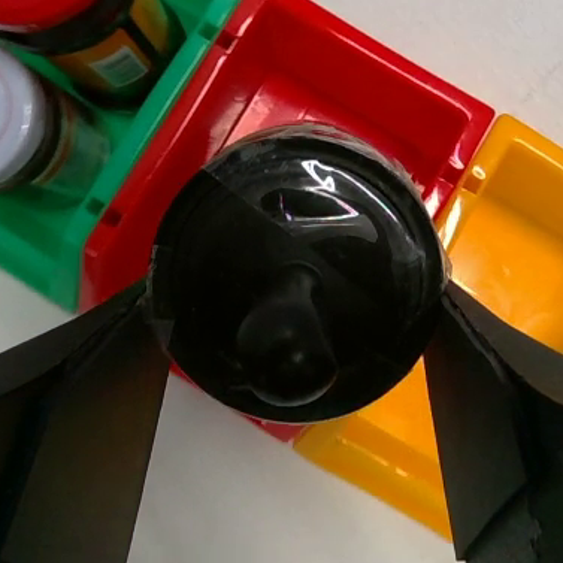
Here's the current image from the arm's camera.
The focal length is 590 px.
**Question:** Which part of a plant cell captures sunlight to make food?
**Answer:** The chloroplast

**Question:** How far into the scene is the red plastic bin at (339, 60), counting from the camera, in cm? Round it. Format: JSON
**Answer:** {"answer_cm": 27}

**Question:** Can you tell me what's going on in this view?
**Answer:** Two dark gripper fingers are holding a round, glossy black item over green, red and yellow bins, with a couple of jars sitting in the green one.

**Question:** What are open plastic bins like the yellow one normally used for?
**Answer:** Storing and sorting small items

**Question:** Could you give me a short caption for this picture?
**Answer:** A gripper holds a round, shiny black object above colorful plastic bins.

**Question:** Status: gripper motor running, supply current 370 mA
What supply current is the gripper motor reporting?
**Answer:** The gripper motor is reporting a supply current of 370 mA.

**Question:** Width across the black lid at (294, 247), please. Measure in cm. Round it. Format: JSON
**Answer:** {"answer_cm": 6}

